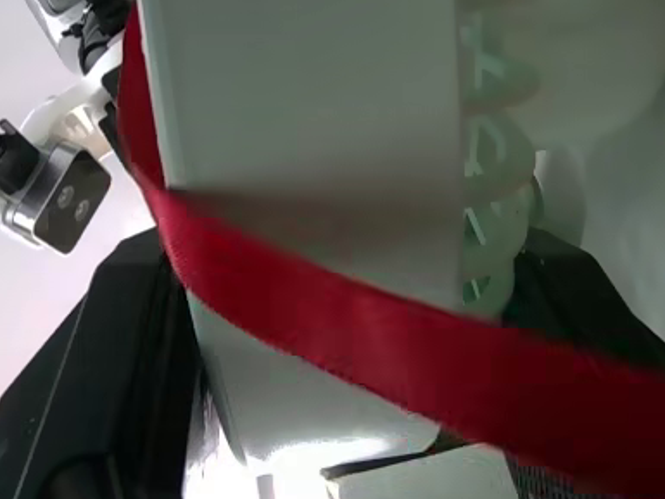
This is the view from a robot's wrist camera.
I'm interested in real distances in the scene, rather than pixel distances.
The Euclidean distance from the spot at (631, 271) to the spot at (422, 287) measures 92 mm.
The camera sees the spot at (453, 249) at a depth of 66 mm.
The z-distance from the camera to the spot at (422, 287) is 66 mm.
